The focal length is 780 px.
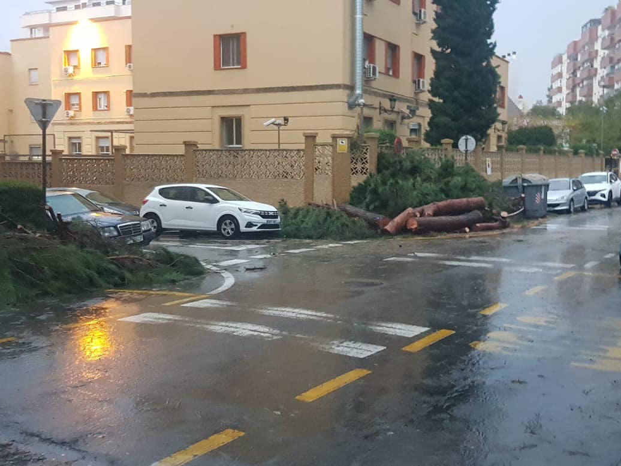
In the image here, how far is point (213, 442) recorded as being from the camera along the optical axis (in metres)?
5.30

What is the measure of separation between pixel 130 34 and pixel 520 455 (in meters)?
43.1

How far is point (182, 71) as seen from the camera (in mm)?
30716

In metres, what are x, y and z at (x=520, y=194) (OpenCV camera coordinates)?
(7.04, -1.29, 26.02)

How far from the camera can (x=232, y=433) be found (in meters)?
5.48

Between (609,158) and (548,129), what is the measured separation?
1079 cm

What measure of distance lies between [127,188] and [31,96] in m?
26.4

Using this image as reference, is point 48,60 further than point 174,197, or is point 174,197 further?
point 48,60

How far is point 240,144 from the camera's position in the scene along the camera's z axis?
30.7 m

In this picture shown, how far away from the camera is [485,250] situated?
17.2 m

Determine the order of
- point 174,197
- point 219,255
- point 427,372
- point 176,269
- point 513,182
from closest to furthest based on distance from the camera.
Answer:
point 427,372, point 176,269, point 219,255, point 174,197, point 513,182

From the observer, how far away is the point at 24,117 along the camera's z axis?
165 feet

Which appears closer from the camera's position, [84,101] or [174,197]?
[174,197]

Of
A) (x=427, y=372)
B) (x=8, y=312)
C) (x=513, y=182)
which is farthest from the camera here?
(x=513, y=182)

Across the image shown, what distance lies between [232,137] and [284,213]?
31.4ft

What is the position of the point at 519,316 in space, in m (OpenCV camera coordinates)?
(2.61, 1.04, 9.67)

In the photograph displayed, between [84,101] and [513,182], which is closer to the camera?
[513,182]

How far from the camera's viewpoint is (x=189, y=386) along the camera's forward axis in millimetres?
6655

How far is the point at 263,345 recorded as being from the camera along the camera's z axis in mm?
8136

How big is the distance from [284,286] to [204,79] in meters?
19.8

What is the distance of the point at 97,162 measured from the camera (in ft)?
88.8

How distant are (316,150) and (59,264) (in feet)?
42.6

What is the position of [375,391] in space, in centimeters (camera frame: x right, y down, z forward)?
(54, 131, 645)
